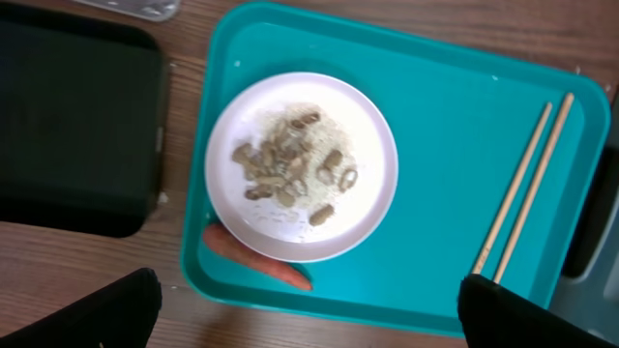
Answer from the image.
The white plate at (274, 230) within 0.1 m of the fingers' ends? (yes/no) No.
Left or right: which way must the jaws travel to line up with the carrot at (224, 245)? Left.
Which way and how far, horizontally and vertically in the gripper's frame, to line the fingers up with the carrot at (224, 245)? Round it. Left: 0.08 m, down: 0.12 m.
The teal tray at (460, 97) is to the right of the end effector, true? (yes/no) Yes.
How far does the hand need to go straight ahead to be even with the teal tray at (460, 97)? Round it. Approximately 0.25 m.
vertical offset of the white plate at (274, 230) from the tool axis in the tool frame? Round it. Down: 0.12 m.
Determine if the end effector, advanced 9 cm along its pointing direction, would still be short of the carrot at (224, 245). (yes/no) Yes.
